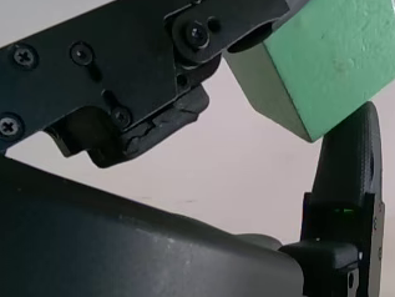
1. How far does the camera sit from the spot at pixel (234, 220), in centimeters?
Roughly 55.0 cm from the viewpoint.
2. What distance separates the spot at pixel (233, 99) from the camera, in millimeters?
It's about 399 mm away.
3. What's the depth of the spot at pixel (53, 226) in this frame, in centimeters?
Maybe 6.0 cm.
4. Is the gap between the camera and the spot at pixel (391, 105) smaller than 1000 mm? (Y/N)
Y
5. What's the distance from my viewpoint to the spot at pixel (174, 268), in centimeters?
I'd estimate 7.0 cm.
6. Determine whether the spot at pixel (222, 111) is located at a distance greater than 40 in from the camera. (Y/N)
N
